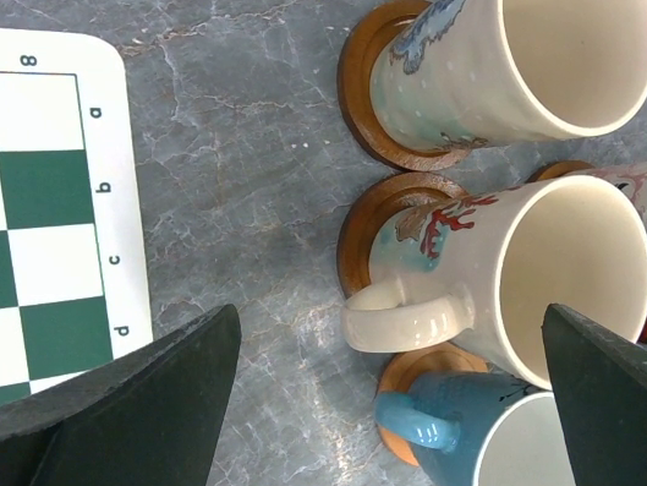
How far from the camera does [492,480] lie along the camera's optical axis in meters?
0.284

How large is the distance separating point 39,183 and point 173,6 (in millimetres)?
114

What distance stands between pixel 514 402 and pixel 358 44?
0.727 feet

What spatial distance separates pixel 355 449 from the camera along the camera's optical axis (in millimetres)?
339

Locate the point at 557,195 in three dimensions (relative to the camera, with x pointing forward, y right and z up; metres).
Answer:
(0.220, 0.102, 0.021)

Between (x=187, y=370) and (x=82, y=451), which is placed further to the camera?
(x=187, y=370)

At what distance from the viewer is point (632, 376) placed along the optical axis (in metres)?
0.085

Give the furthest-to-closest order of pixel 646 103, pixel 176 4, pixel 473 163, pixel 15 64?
pixel 646 103, pixel 473 163, pixel 176 4, pixel 15 64

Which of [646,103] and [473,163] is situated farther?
[646,103]

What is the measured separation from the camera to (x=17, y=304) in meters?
0.276

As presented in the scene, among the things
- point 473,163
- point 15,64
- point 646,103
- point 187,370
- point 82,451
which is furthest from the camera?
point 646,103

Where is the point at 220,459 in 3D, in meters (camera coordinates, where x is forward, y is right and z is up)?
(0.311, -0.057, -0.124)

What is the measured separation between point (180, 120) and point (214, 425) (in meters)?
0.205

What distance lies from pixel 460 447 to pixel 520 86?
0.554ft

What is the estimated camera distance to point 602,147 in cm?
40.4

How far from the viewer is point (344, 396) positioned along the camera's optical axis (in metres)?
0.335

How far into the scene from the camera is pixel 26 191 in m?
0.276

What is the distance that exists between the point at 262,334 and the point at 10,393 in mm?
123

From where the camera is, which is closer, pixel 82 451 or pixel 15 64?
pixel 82 451

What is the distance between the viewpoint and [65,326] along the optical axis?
0.283 metres

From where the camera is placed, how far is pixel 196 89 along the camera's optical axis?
301 mm

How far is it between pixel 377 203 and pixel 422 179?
36 millimetres

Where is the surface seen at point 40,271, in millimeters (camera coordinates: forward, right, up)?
(279, -136, -14)
